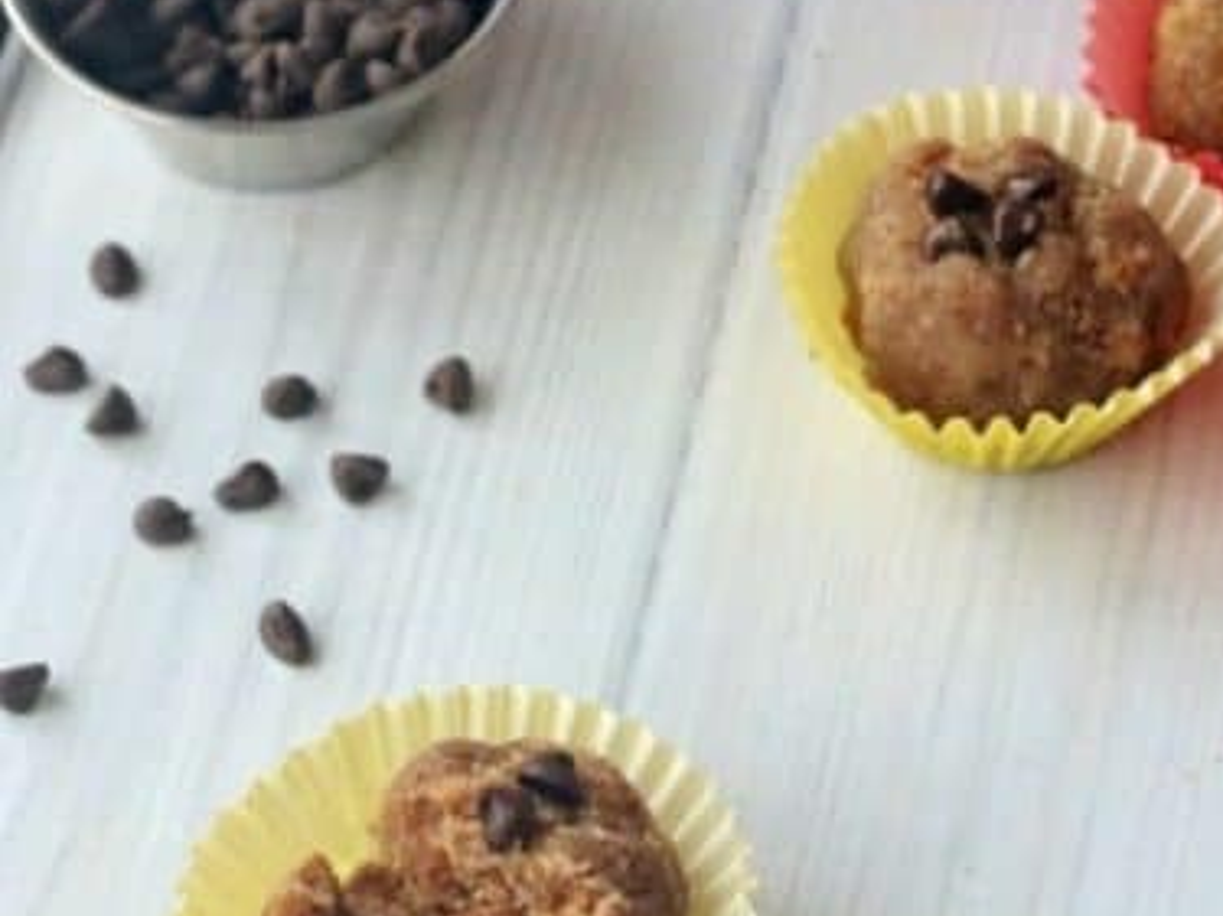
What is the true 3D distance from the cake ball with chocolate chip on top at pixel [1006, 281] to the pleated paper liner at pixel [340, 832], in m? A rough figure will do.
The 3D distance between the cake ball with chocolate chip on top at pixel [1006, 281] and the pleated paper liner at pixel [340, 832] comes to 0.09 metres.
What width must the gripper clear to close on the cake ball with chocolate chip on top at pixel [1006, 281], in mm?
The cake ball with chocolate chip on top at pixel [1006, 281] is approximately 35 millimetres in width.
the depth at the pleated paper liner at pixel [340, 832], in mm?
Measured from the camera, the pleated paper liner at pixel [340, 832] is 530 millimetres away.
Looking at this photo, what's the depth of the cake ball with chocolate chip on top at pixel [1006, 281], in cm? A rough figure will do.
The camera is separated from the cake ball with chocolate chip on top at pixel [1006, 281] by 55 centimetres.
